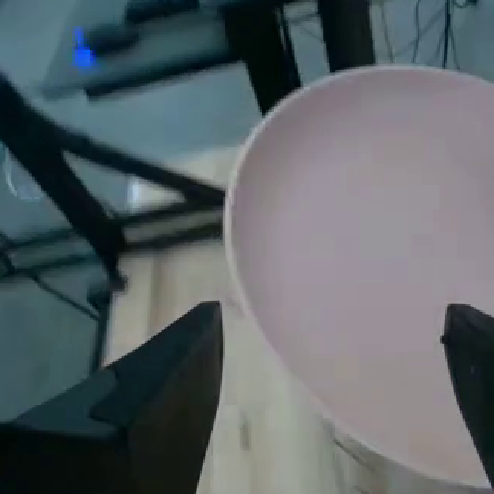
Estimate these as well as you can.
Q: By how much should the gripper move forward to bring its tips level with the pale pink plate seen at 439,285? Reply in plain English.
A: Along the gripper's pointing direction, the pale pink plate seen at 439,285 lies ahead of the fingertips by 4.6in.
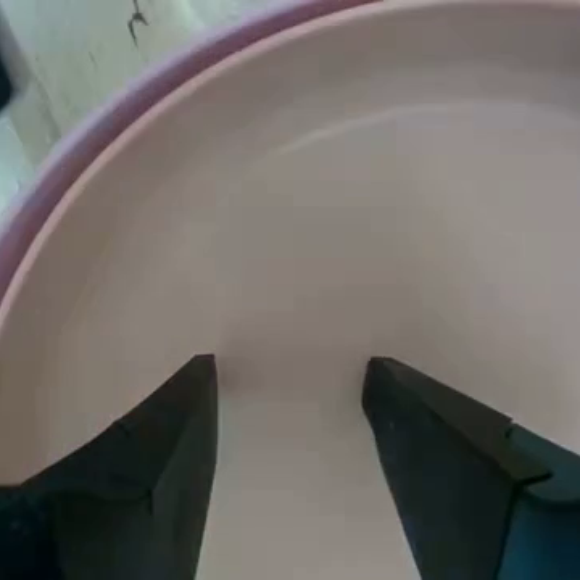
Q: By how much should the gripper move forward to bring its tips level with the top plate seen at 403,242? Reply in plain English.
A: Along the gripper's pointing direction, the top plate seen at 403,242 lies ahead of the fingertips by 0.8in.
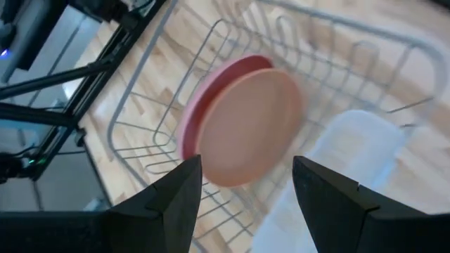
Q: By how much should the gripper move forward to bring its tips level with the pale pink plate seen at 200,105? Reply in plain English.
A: Along the gripper's pointing direction, the pale pink plate seen at 200,105 lies ahead of the fingertips by 6.0in.
